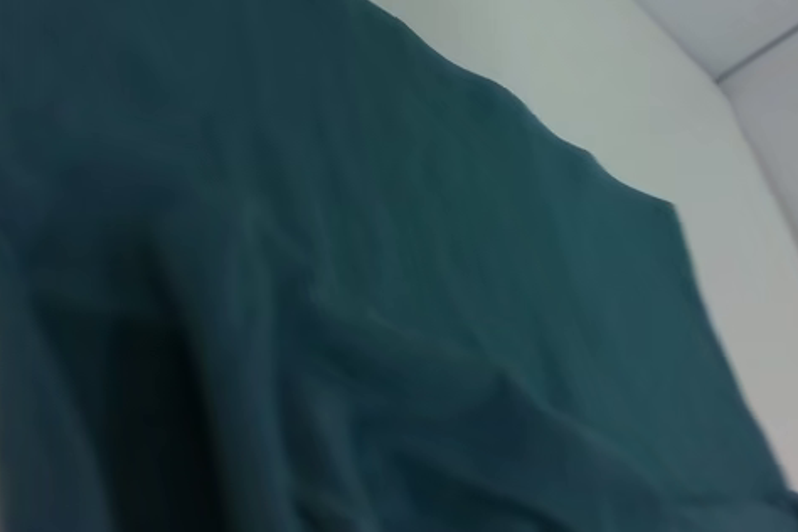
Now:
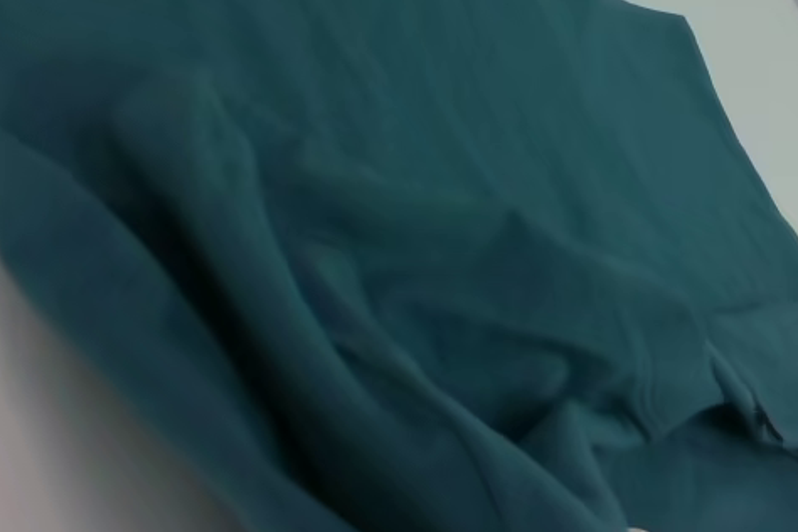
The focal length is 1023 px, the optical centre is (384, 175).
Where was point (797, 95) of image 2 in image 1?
[771, 290]
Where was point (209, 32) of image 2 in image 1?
[239, 163]
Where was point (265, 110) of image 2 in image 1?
[281, 243]
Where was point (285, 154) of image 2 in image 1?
[294, 288]
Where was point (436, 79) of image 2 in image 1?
[440, 233]
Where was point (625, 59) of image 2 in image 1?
[614, 235]
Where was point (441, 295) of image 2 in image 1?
[425, 447]
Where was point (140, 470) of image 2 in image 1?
out of view
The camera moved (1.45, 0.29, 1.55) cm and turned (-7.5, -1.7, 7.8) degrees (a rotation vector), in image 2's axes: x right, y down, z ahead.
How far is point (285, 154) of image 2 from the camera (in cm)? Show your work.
Same point in image 1: (294, 288)
Lens distortion: small
Corrected for the turn = (294, 288) rotated by (7.5, 1.7, -7.8) degrees = (332, 163)
Disparity in x = 332 - 285 = 47 px
Pixels from centre = 332 - 384 = -52 px
Depth = (focal length * move right - pixels from centre * move ahead) / disparity = (1023 * 1.45 - (-52) * 1.55) / 47 = (1483.35 - (-80.6)) / 47 = 1563.95 / 47 = 33.3 cm
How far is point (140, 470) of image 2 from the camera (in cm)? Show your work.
Same point in image 1: out of view, so can't triangulate
Estimated depth ~ 23.5 cm
